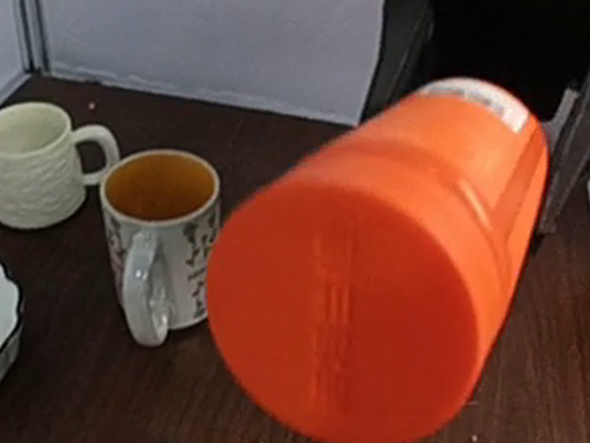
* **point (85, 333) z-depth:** 528 mm.
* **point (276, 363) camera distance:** 120 mm.
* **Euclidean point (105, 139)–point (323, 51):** 307 mm.
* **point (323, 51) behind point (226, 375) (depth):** 290 mm.
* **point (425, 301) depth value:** 103 mm.
